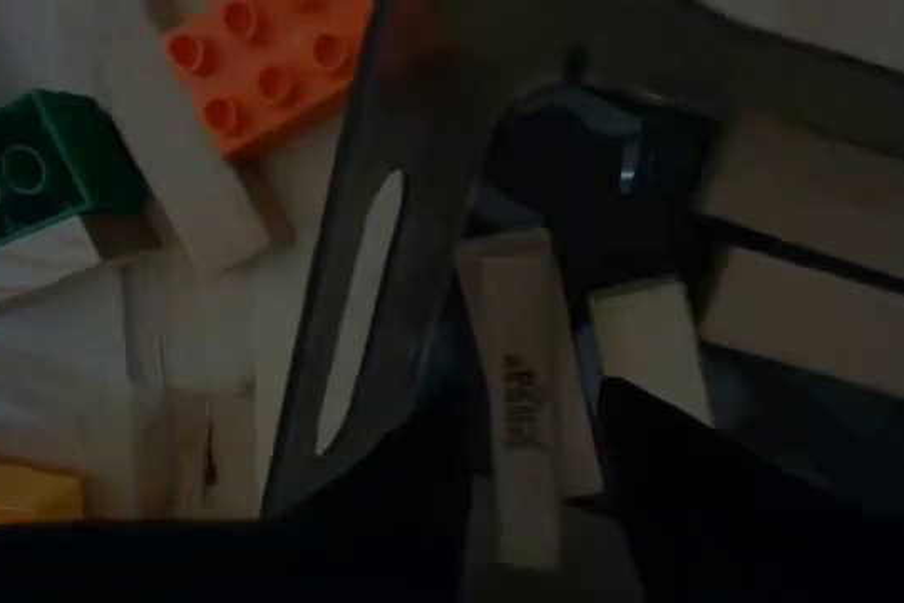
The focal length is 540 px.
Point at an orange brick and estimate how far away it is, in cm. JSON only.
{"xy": [270, 51], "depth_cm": 13.1}
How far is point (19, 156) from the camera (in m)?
0.143
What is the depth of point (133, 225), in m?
0.160
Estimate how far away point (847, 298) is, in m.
0.133
